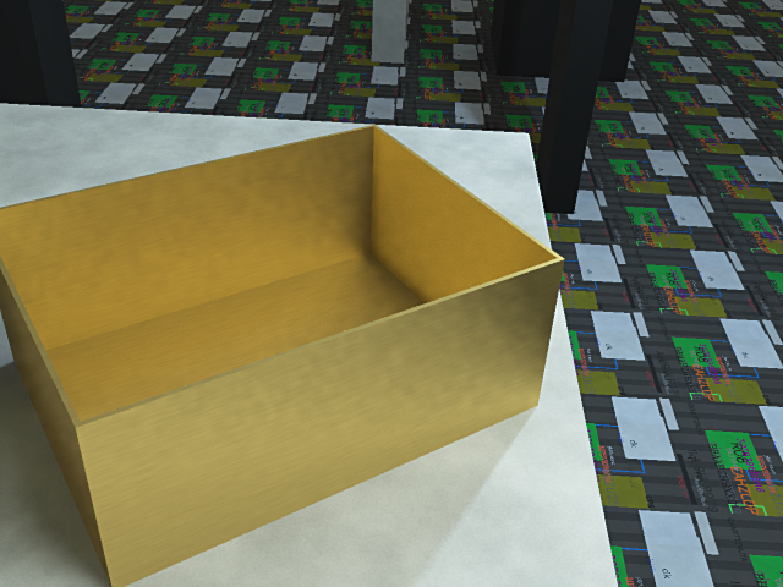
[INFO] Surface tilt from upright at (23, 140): 90°
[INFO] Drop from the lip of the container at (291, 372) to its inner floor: 0.094 m
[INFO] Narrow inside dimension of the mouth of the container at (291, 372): 0.174 m
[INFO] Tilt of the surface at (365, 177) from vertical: 0°
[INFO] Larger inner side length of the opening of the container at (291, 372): 0.233 m
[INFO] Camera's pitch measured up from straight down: 55°
